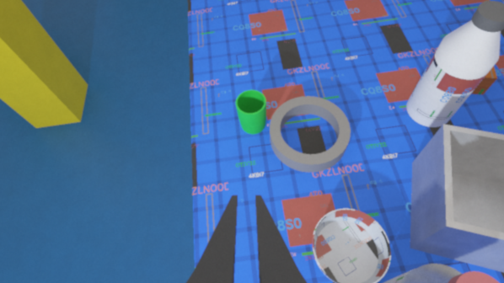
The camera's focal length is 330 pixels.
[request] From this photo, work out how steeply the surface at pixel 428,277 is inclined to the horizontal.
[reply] 67 degrees
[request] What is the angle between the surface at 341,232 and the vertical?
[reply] 90 degrees
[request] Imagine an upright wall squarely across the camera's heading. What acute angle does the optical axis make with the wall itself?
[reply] 29 degrees
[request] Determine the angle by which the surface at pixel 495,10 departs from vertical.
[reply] 90 degrees
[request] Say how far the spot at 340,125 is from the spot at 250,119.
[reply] 4.6 in
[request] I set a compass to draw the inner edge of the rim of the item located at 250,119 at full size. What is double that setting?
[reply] 1.4 in
